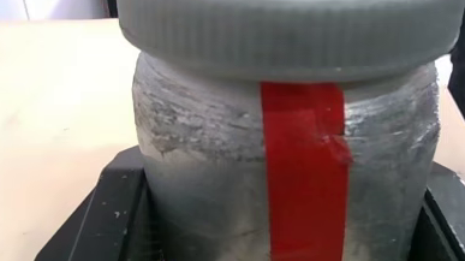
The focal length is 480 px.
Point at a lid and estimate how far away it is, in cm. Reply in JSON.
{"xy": [179, 10], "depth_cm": 5.6}
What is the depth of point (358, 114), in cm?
5.8
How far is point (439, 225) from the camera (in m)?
0.067
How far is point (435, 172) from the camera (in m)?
0.075
